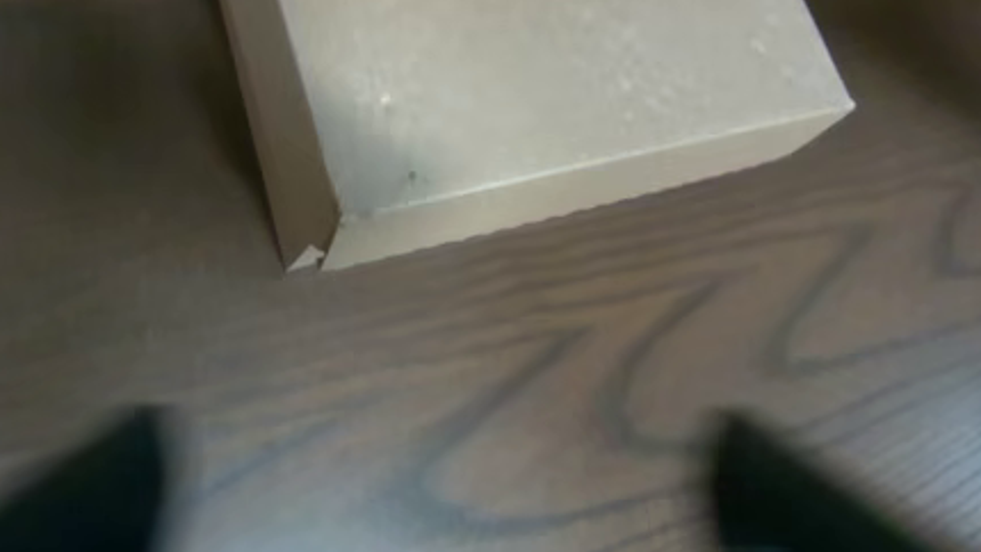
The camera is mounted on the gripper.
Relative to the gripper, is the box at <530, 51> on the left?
no

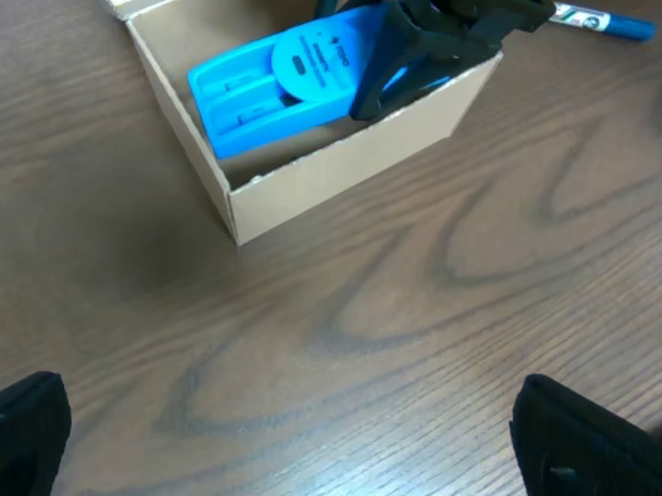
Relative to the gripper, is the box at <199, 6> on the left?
yes

